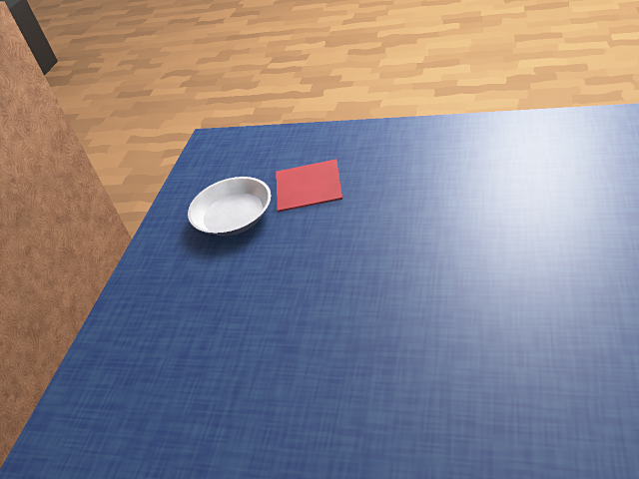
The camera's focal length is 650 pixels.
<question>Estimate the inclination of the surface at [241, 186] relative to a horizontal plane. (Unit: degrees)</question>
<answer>52 degrees</answer>
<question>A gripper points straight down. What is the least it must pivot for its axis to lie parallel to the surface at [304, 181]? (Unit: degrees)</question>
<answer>90 degrees</answer>
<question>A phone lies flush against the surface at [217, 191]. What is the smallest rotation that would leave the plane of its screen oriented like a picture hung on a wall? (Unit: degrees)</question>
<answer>37 degrees</answer>
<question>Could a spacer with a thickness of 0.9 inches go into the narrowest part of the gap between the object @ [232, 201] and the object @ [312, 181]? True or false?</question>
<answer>False</answer>
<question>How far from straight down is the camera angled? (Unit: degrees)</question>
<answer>48 degrees</answer>
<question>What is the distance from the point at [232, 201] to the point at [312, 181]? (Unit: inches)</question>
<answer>4.9 inches</answer>
